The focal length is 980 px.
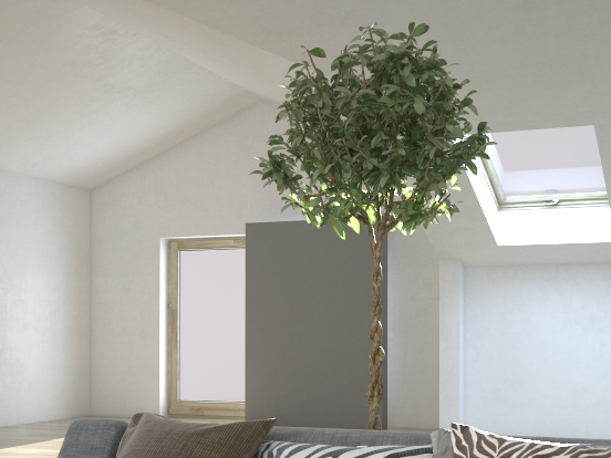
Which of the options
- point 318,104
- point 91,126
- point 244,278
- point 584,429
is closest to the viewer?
point 318,104

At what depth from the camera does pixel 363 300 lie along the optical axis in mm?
10407

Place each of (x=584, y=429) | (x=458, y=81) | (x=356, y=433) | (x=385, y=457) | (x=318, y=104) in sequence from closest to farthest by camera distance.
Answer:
(x=385, y=457) < (x=356, y=433) < (x=318, y=104) < (x=458, y=81) < (x=584, y=429)

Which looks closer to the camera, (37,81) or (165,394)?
(37,81)

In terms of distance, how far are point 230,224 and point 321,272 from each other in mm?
1439

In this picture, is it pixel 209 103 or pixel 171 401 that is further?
pixel 171 401

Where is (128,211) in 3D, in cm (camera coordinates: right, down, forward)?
(-213, -20, 1202)

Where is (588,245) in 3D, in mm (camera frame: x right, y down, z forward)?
(2516, 144, 8713)

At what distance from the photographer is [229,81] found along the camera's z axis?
35.1 ft

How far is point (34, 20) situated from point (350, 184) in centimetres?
576

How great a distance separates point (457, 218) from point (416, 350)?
2.29 metres

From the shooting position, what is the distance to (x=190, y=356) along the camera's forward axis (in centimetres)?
1174

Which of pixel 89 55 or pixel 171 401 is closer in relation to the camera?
pixel 89 55

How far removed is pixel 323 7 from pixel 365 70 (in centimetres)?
68

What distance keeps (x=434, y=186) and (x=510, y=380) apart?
637cm

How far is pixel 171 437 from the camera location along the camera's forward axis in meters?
2.90

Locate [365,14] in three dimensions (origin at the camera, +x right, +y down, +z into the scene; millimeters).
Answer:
(385, -1346, 6396)

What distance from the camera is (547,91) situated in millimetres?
6810

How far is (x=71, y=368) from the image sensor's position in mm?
11673

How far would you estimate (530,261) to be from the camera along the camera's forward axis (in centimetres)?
918

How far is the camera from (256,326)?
10862 millimetres

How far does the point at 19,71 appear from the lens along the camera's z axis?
8.97 meters

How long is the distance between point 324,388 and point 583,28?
542 centimetres
